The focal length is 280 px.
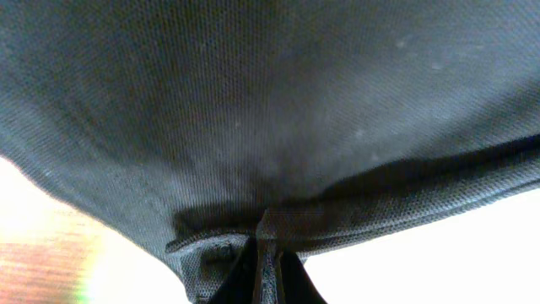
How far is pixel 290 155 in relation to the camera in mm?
95

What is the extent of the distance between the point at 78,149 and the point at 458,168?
0.135 m

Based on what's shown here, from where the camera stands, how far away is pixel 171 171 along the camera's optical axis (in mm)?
93

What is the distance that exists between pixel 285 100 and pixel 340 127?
0.85 inches

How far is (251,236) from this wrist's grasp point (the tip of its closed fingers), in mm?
11

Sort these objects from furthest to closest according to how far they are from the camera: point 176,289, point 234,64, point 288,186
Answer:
point 176,289
point 288,186
point 234,64

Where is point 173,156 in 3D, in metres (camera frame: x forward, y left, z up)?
(0.090, 0.032, -0.001)

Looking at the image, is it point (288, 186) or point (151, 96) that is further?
point (288, 186)

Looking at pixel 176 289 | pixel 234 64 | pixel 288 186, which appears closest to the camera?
pixel 234 64

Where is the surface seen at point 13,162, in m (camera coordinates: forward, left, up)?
(0.082, 0.079, -0.003)

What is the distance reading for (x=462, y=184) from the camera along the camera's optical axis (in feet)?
0.346

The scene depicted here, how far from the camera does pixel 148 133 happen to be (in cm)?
8.4

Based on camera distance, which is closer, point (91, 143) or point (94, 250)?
point (91, 143)

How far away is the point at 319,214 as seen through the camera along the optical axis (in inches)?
4.15

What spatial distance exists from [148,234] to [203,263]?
2.5 centimetres

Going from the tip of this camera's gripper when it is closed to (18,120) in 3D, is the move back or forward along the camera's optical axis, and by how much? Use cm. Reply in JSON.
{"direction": "back", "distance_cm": 2.0}

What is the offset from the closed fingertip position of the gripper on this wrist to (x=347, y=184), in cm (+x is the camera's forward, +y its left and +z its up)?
(1.0, -3.0, 2.2)

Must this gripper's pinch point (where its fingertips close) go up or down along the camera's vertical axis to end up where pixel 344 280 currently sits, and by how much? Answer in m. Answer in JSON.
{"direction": "down", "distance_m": 0.030}

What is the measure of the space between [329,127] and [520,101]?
0.067 metres

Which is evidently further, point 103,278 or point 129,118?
point 103,278

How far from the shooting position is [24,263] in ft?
0.364

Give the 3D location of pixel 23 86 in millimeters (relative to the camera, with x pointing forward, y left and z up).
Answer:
(71, 65, 17)

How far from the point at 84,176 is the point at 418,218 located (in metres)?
0.123

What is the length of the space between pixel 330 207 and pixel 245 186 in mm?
34

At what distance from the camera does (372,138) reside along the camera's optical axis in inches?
3.73

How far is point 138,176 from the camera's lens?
0.305ft

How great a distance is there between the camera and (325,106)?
0.281ft
